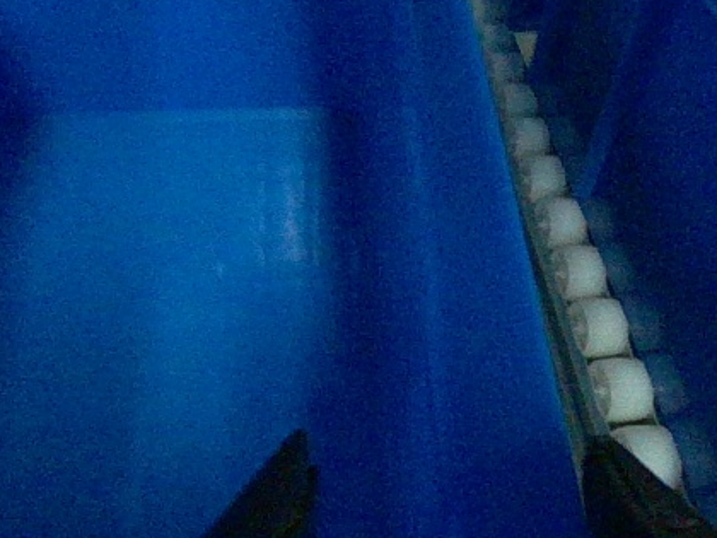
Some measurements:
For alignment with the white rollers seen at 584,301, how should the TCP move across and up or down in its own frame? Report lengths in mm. right 84, then down 104
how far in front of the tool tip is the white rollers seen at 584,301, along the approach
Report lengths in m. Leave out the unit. 0.220
